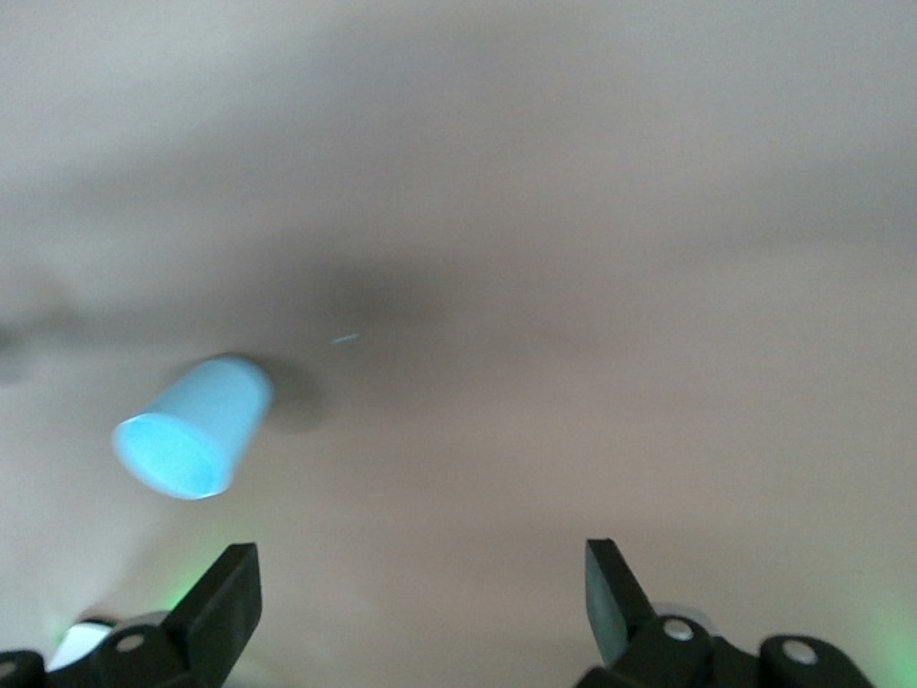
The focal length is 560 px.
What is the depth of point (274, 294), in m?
0.39
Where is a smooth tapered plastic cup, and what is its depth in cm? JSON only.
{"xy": [164, 450], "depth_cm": 38.2}
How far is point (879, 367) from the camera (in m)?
0.33
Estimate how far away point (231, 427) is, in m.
0.38
